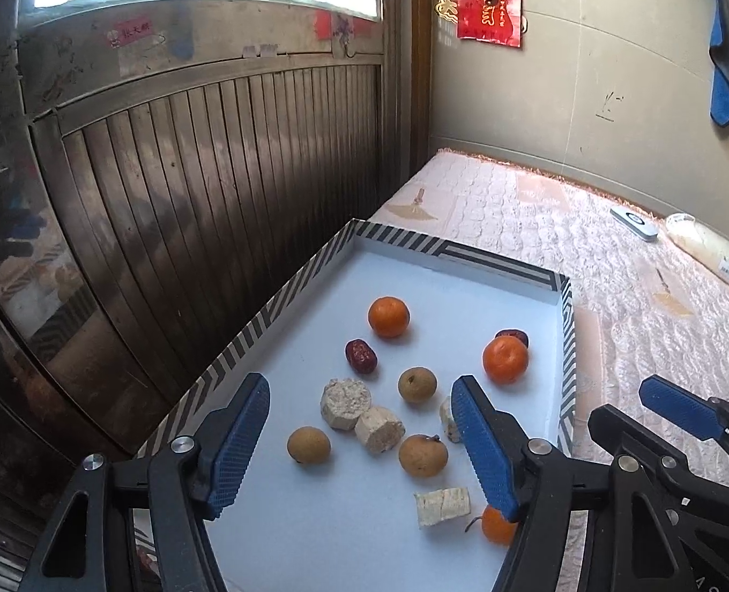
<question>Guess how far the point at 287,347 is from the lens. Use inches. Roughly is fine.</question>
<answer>Close to 10 in.</answer>
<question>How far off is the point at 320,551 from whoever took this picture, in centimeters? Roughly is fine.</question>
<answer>That's 14 cm.</answer>
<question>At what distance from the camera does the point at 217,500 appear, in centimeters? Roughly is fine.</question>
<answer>Its depth is about 6 cm.</answer>
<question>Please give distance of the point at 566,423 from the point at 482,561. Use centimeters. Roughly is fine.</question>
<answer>Around 10 cm, point to point.</answer>
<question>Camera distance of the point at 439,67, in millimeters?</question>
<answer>Its depth is about 689 mm.</answer>
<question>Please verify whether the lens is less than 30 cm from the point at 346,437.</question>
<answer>Yes</answer>
